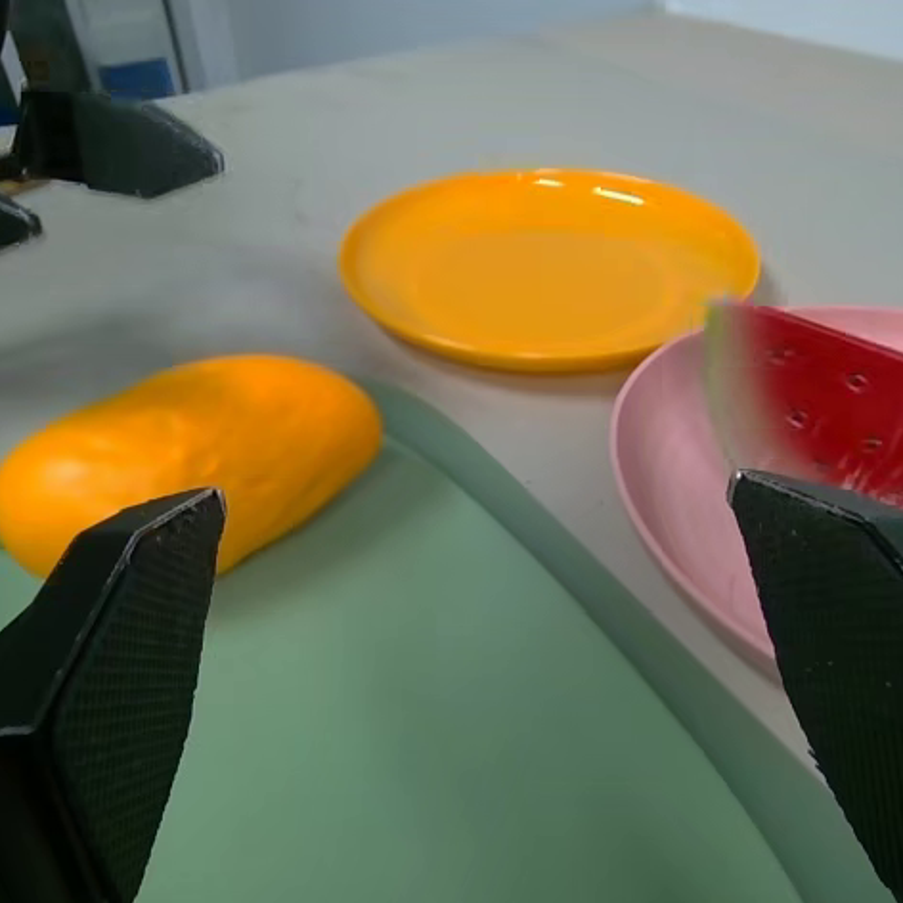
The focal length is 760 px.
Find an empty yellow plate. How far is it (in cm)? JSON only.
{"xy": [553, 261], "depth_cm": 37.7}
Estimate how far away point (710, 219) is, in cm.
37.7
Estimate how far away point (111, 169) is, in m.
0.24
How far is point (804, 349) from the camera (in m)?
0.23
